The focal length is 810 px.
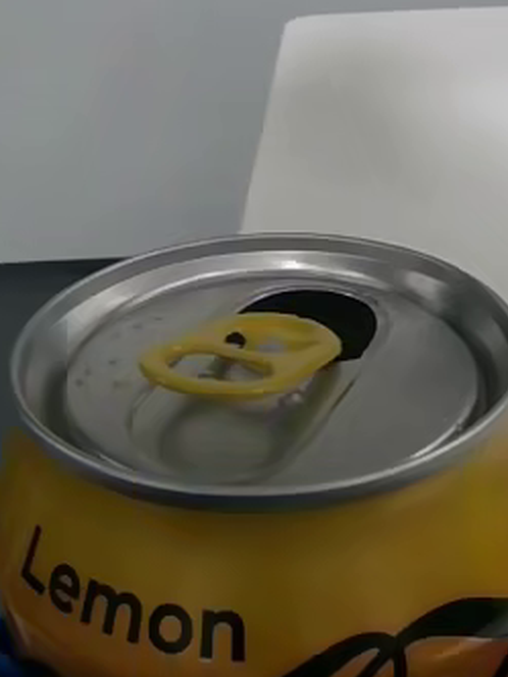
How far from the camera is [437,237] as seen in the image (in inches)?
15.75

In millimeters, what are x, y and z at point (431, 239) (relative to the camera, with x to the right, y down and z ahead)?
(89, -50, 398)

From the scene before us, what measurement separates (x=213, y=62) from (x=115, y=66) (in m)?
0.211

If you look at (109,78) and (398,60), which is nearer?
(398,60)

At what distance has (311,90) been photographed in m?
0.646

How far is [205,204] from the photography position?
1929mm

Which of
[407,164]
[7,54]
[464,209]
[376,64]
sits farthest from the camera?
[7,54]

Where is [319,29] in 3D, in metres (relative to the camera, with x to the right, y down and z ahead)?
(0.069, -0.324, 0.834)

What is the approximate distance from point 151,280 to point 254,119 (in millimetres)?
1679

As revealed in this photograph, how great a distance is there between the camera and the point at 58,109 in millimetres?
1777

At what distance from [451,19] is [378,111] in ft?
0.994

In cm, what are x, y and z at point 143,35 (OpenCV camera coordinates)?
(-22.4, -62.0, 164.2)

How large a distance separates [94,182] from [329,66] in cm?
129.5

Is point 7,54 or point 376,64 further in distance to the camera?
point 7,54

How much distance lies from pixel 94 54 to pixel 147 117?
6.76 inches

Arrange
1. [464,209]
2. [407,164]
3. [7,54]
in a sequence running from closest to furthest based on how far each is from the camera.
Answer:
[464,209] < [407,164] < [7,54]

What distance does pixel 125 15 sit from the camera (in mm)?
1615

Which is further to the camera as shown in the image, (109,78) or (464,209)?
(109,78)

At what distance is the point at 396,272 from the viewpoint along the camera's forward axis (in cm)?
12.1

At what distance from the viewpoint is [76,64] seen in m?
1.700

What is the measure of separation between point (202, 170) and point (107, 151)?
8.73 inches

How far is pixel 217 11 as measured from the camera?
157.9 centimetres

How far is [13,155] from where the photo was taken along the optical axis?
6.119 ft
